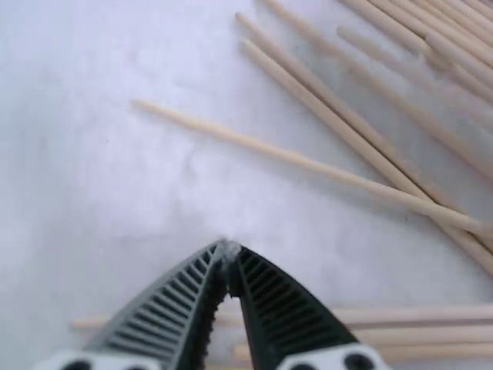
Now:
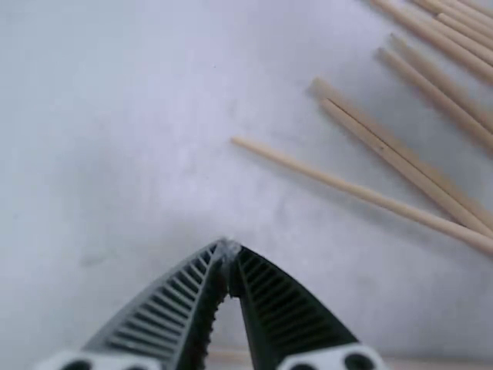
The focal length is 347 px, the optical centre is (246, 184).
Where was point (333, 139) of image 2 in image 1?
[255, 85]
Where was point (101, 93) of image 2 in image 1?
out of view
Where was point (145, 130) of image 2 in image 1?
[30, 79]
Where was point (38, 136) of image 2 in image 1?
out of view
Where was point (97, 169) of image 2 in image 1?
out of view
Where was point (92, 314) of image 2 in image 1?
out of view
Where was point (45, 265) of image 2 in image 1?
out of view
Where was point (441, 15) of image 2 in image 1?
out of view
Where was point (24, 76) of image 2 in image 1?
out of view
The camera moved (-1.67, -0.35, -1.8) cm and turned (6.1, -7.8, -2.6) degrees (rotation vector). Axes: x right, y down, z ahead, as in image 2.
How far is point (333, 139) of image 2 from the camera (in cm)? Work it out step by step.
Match in image 1: (255, 85)
Lens distortion: small
With the camera's turn undone = (255, 85) rotated by (-6.1, 7.8, 2.6) degrees = (306, 124)
Shift in x = 306 - 333 = -27 px
Pixels from centre = 306 - 246 = 60 px
Depth = (focal length * move right - pixels from centre * move ahead) / shift = (347 * (-1.67) - 60 * (-1.8)) / (-27) = (-579.49 - (-108)) / (-27) = -471.49 / (-27) = 17.5 cm
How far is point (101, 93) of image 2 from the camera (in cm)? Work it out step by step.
Match in image 1: out of view, so can't triangulate
Estimated depth ~ 20.0 cm
